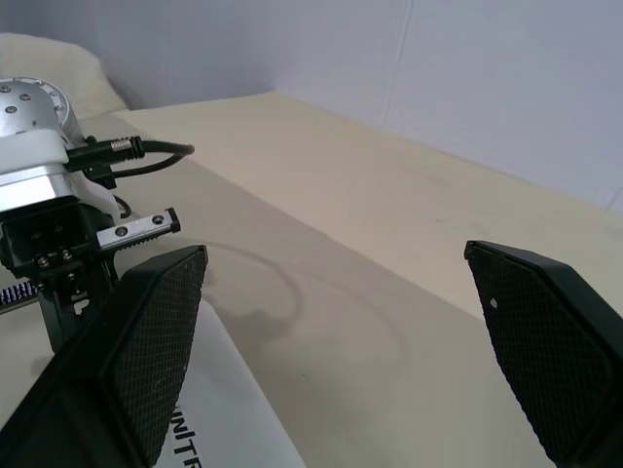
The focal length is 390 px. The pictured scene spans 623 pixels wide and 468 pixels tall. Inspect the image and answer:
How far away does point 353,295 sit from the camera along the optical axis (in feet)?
1.06

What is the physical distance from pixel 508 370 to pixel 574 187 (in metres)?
0.59

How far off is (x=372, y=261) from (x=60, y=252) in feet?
0.86

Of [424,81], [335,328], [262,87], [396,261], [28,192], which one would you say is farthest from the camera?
[262,87]

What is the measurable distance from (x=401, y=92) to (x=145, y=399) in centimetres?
68.9

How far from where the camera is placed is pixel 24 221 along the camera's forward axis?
0.17 meters

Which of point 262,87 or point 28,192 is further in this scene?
point 262,87

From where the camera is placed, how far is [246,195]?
44.9 centimetres

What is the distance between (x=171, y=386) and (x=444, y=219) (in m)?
0.44

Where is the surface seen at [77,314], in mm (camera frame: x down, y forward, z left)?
(43, 204, 123)

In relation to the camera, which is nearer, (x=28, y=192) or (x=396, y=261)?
(x=28, y=192)

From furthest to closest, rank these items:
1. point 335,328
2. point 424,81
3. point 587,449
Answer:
point 424,81 → point 335,328 → point 587,449

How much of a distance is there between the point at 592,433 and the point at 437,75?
2.137 ft

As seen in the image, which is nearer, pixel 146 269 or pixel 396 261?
pixel 146 269

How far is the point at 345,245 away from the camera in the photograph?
0.39 meters

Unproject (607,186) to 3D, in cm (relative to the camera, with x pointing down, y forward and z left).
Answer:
(-6.6, 53.1, -42.1)

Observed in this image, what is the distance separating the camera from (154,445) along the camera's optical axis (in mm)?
68

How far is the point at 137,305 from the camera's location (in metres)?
0.07

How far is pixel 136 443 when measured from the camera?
0.203ft

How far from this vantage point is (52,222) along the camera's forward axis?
0.583 ft

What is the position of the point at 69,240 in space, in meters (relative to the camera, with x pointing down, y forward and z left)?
(0.003, 0.182, 0.113)

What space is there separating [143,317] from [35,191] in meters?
0.13

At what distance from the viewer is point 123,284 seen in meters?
0.07
